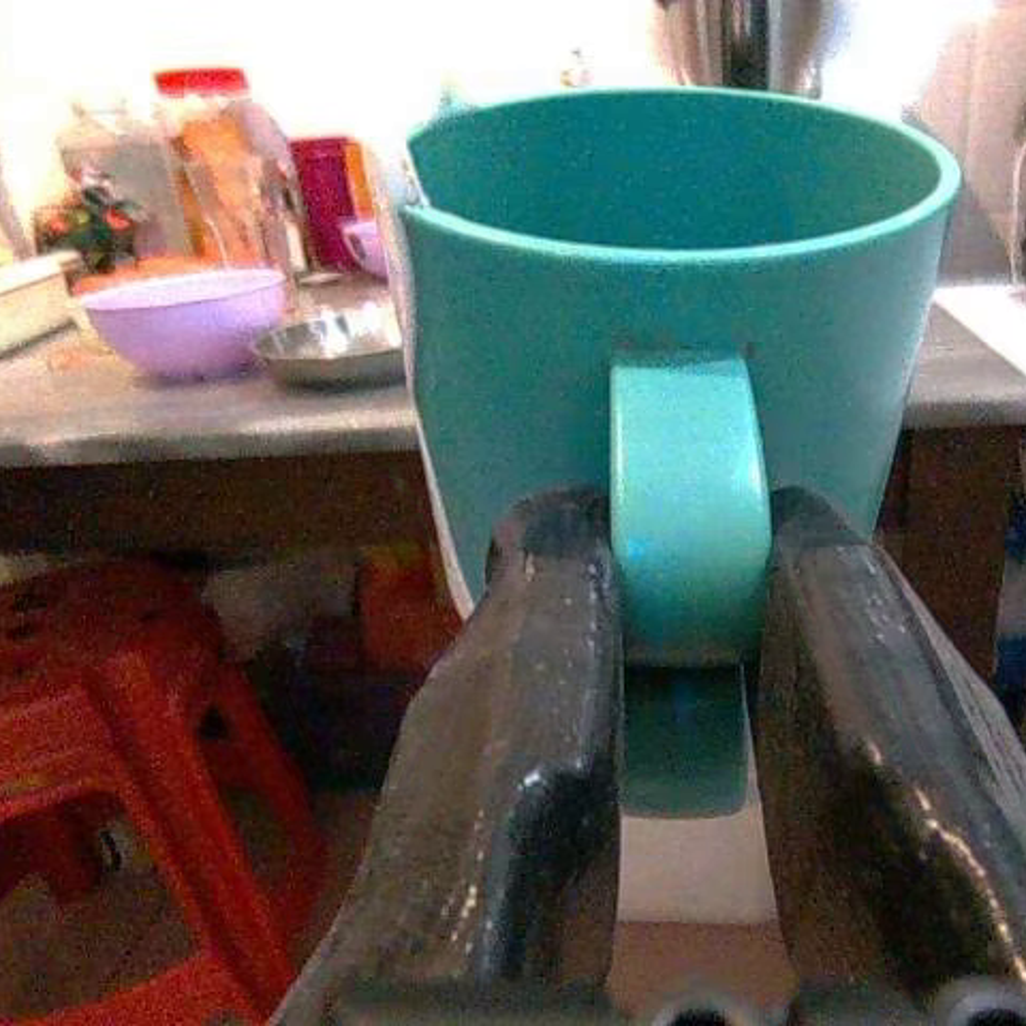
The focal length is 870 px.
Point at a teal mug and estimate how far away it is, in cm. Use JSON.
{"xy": [667, 298], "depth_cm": 8.5}
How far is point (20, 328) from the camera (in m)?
0.82
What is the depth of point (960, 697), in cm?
6.2
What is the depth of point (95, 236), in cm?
102.3
